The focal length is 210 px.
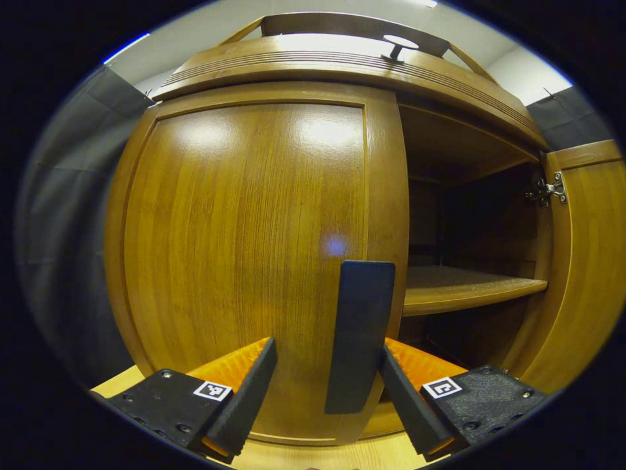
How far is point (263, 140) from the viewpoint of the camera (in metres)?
0.142

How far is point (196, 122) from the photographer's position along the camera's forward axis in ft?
0.462

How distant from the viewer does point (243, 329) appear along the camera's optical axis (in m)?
0.136

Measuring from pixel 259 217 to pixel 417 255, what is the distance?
43.4cm

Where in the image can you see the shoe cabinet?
(364, 65)

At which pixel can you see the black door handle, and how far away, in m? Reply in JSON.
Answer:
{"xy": [360, 336], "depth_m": 0.108}

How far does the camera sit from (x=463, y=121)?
15.1 cm

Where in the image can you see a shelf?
(469, 288)

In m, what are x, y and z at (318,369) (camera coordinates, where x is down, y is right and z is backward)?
(0.122, 0.003, -0.136)

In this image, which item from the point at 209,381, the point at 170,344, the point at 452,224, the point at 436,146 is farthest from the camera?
the point at 452,224

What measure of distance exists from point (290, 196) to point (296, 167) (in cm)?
2.5

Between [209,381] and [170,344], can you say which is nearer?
[209,381]

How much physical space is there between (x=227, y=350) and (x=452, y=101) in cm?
34.0

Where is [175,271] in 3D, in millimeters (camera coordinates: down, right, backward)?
(31, -107, -135)

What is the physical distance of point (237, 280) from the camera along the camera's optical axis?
0.138 m

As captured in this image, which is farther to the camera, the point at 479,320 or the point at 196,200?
the point at 479,320

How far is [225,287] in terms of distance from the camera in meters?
0.137

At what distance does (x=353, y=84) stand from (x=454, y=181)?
0.369m

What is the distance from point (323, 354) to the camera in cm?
13.7

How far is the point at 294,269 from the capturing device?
5.51 inches
